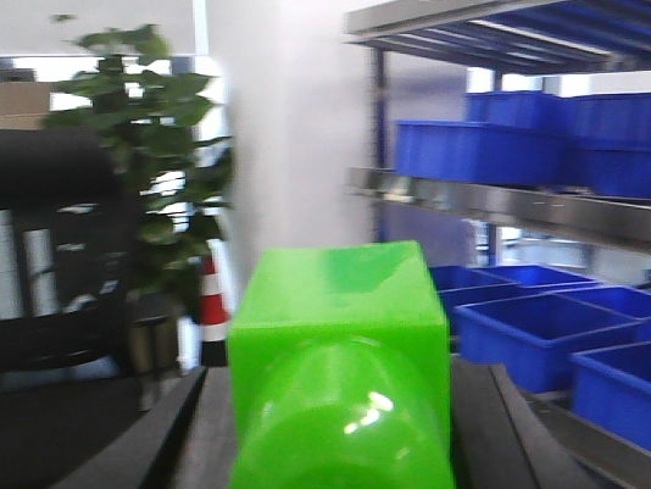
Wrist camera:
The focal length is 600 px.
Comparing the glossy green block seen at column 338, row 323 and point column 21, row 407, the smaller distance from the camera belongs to the glossy green block seen at column 338, row 323.
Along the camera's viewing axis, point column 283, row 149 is 7.5 feet out.
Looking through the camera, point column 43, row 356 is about 5.8 feet away.
